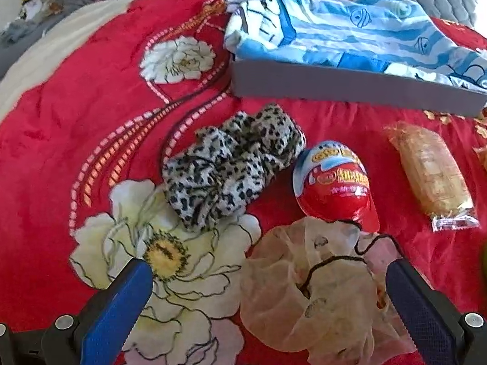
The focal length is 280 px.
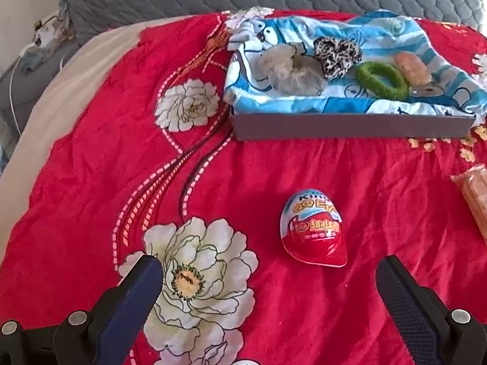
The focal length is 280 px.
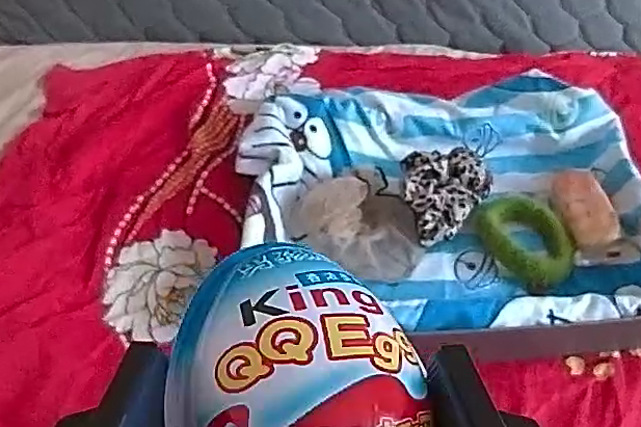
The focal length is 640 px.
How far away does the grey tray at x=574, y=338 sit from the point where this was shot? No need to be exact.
It's about 0.39 meters away.

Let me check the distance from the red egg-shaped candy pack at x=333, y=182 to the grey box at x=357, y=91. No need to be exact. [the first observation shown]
It comes to 0.13 meters.

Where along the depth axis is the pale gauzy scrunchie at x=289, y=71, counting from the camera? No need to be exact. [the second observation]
The pale gauzy scrunchie at x=289, y=71 sits about 0.34 meters away.

